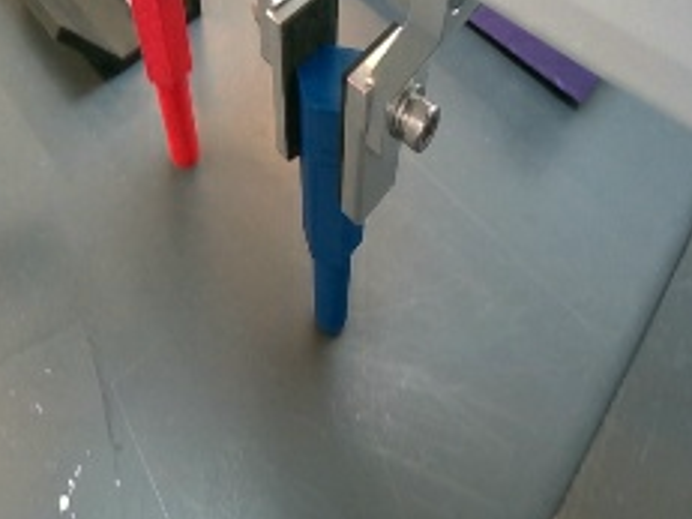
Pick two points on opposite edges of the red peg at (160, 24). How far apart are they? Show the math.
Physical size ≈ 1.8 cm
Endpoints: (139, 29), (183, 19)
Size in the image = √((183 - 139)² + (29 - 19)²) = 45 px
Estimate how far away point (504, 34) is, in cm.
28.4
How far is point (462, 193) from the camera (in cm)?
24.7
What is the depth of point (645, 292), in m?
0.227
